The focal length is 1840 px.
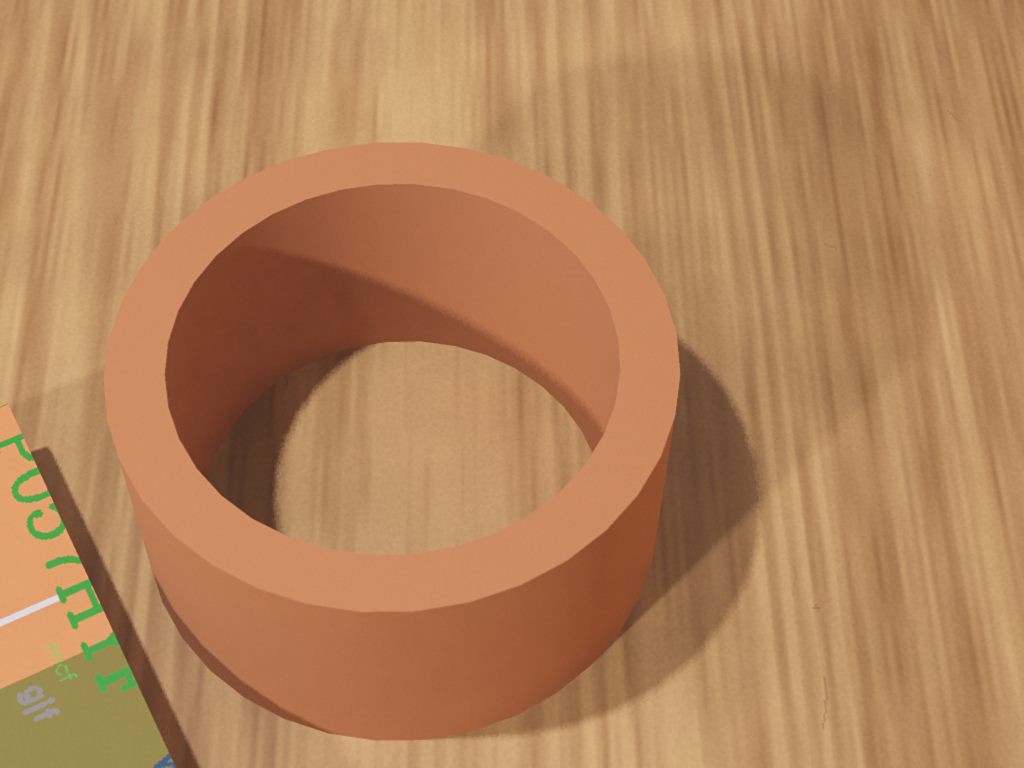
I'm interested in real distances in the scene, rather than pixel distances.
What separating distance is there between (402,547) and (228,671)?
0.041 meters

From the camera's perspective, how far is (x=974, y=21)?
42.4 centimetres

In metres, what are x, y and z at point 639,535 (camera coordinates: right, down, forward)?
(0.021, 0.026, 0.311)

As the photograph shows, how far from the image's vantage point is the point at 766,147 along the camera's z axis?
40.1 centimetres

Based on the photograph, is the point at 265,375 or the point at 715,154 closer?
the point at 265,375

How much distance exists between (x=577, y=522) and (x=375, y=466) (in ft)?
0.237

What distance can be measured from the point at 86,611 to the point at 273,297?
68mm

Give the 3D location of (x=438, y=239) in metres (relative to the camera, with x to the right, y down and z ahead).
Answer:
(-0.014, -0.027, 0.342)

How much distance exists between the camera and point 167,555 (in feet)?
0.987

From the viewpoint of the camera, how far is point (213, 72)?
0.411 metres

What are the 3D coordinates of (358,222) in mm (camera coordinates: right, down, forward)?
(-28, -30, 338)

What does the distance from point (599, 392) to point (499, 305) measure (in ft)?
0.095

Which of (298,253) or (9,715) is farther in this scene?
(298,253)

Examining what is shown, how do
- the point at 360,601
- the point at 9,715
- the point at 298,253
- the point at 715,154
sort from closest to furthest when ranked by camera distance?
the point at 360,601
the point at 9,715
the point at 298,253
the point at 715,154

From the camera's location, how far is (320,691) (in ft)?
1.010

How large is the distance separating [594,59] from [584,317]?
104 millimetres

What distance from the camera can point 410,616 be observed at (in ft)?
0.929

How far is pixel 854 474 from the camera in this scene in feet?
1.160

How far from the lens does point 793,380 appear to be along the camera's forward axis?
36.6 cm

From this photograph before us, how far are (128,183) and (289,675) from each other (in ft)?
0.435

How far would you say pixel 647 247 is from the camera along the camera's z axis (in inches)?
15.14

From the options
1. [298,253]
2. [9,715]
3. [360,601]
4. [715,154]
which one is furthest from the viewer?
[715,154]
